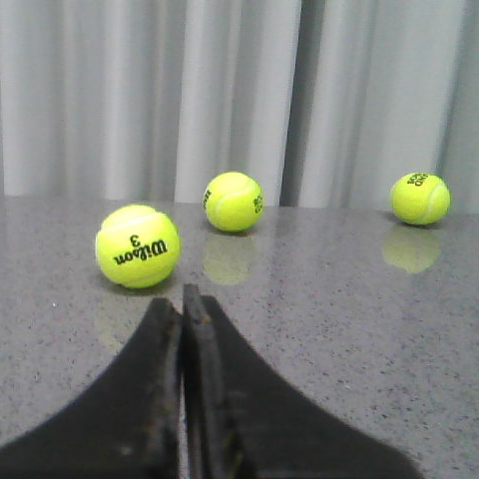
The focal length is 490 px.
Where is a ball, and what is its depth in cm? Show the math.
Position in the image: (138, 244)
Edges: (95, 246), (180, 246)
Apparent size = 180 - 95 = 85 px
Actual size ≈ 6.7 cm
Depth = focal length × actual size / apparent size = 490 × 6.7 / 85 = 38.6 cm
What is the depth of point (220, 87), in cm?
65.0
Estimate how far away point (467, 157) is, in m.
0.699
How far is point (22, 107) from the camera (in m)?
0.644
